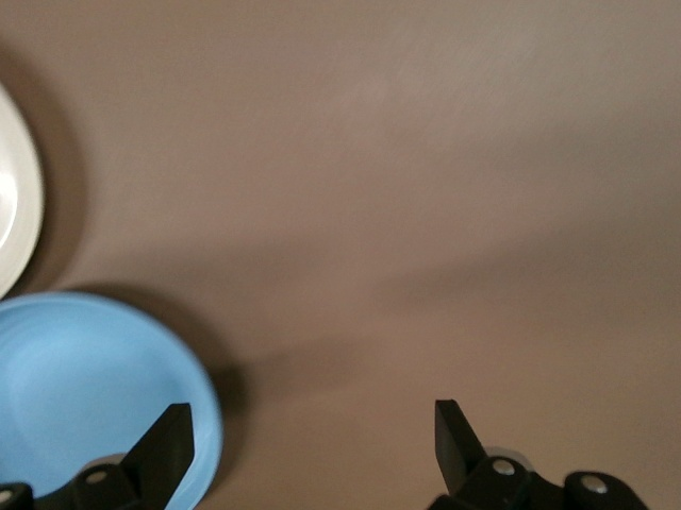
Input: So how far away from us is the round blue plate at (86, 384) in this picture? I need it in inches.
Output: roughly 11.3 inches
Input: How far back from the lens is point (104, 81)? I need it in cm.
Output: roughly 25.6 centimeters
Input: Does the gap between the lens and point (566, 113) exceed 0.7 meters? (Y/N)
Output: N
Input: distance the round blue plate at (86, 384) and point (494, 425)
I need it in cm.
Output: roughly 30.4 centimeters
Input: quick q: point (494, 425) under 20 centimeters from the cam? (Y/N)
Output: N
